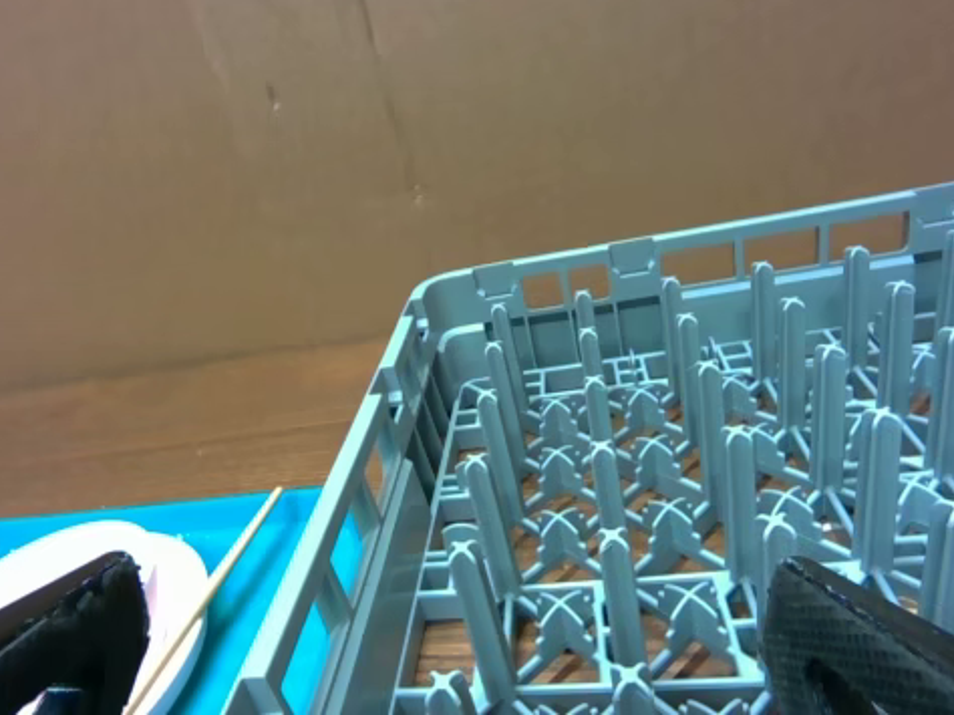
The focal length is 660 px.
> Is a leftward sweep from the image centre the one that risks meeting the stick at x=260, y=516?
yes
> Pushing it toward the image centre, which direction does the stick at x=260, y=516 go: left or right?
right
